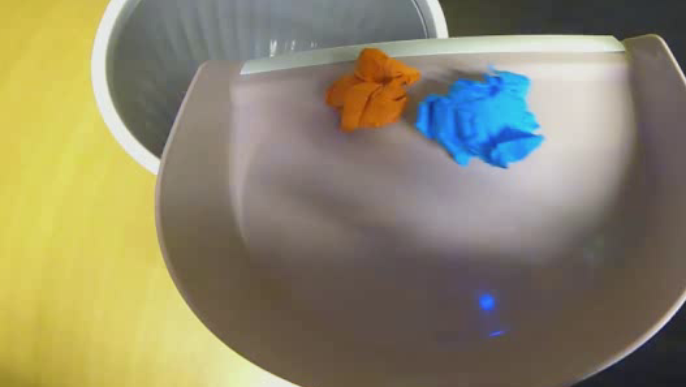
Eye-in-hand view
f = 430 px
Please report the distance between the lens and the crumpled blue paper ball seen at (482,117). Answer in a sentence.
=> From the viewpoint of this photo, the crumpled blue paper ball seen at (482,117) is 15.0 cm away.
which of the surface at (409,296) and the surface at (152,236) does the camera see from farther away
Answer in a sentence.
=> Checking the surface at (409,296) against the surface at (152,236), the farther from the camera turns out to be the surface at (152,236).
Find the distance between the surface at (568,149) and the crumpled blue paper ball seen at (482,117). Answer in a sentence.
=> A string stretched from the surface at (568,149) to the crumpled blue paper ball seen at (482,117) would measure 3.9 cm.
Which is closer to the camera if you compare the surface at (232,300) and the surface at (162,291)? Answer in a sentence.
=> The surface at (232,300) and the surface at (162,291) differ in depth, and the closer of them is the surface at (232,300).
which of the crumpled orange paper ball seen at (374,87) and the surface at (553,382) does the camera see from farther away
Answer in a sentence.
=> Comparing how far the crumpled orange paper ball seen at (374,87) and the surface at (553,382) are from the camera, the farther is the crumpled orange paper ball seen at (374,87).
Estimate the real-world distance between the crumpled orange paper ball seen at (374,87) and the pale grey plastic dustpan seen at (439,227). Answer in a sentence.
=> The direct distance between the crumpled orange paper ball seen at (374,87) and the pale grey plastic dustpan seen at (439,227) works out to 6.8 cm.
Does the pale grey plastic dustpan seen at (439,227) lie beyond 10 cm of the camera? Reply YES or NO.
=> YES.
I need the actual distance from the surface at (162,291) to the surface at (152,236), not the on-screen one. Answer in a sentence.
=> Taking depth into account, the surface at (162,291) and the surface at (152,236) are 6.0 cm apart.
